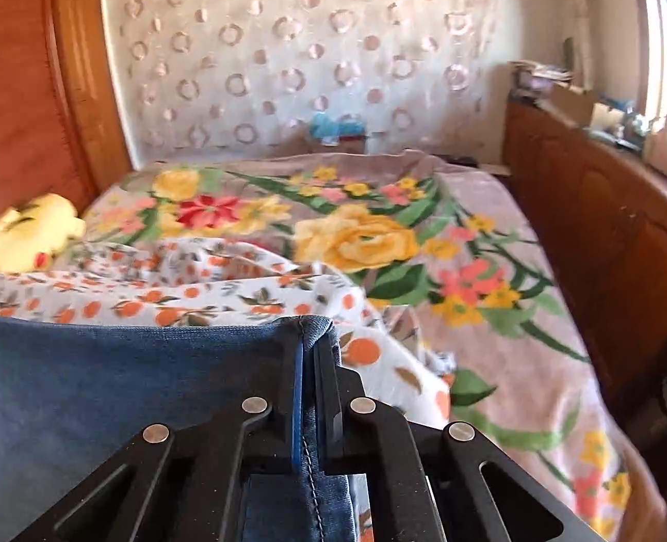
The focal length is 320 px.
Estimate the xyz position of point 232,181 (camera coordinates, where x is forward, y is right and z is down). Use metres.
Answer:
(1.019, -0.342, -0.306)

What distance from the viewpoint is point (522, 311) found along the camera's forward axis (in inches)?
21.97

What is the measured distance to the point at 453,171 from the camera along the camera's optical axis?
1.09 meters

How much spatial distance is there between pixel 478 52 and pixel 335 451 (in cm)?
196.1

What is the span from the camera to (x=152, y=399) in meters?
0.13

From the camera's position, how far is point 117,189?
3.190 feet

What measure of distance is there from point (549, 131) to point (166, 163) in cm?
175.0

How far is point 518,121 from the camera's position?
141.7cm

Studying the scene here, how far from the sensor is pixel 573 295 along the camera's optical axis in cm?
104.8

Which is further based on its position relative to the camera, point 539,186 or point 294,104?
point 294,104

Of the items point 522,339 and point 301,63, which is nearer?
point 522,339

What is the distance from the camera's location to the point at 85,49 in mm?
1101

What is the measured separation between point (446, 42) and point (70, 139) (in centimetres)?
186.9

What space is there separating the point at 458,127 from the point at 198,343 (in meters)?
1.90

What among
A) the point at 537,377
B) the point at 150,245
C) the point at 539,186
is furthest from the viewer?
the point at 539,186

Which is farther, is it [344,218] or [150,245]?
[344,218]

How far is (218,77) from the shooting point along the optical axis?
1.53 meters

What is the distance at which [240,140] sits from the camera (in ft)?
5.86

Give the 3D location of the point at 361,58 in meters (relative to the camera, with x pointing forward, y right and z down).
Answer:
(1.466, 0.179, -1.165)

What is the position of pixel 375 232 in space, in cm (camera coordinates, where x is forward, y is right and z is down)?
(78.1, 10.6, -9.5)

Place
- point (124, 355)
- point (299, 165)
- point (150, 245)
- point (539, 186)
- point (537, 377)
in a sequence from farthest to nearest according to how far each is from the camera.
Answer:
point (539, 186) > point (299, 165) > point (150, 245) > point (537, 377) > point (124, 355)

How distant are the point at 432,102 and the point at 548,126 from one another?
68.2 centimetres

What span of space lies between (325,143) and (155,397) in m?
1.64
